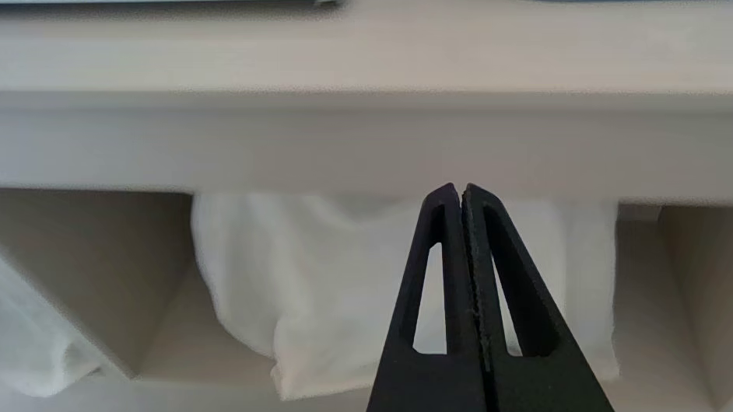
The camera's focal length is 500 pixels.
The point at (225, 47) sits 15in from the camera.
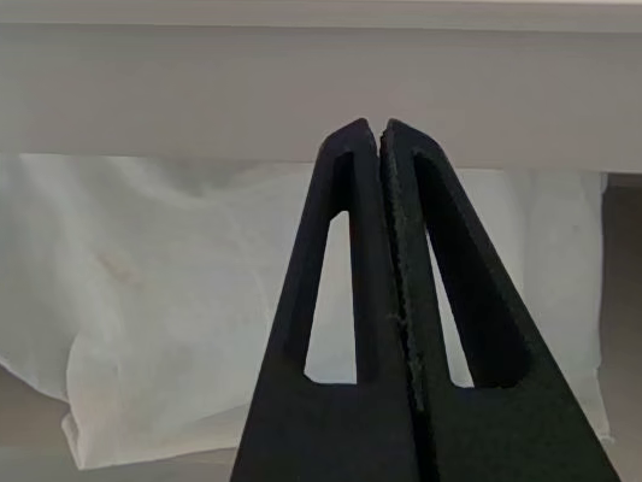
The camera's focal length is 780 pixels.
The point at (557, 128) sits 14in from the camera.
